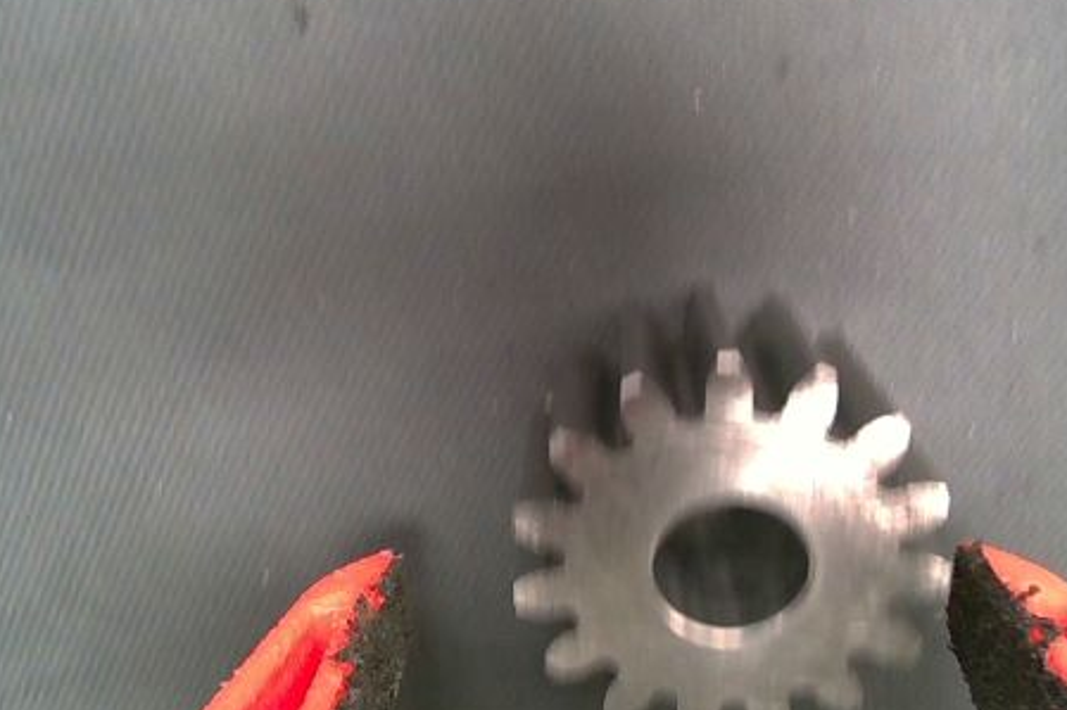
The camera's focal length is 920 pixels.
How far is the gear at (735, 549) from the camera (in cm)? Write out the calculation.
Real size ≈ 3.4 cm
Edge pixels: (531, 549), (906, 549)
Size in the image = 906 - 531 = 375 px
Depth = focal length × real size / size in the image = 920 × 3.4 / 375 = 8.3 cm
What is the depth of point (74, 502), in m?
0.111
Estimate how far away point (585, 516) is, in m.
0.083
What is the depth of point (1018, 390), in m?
0.104
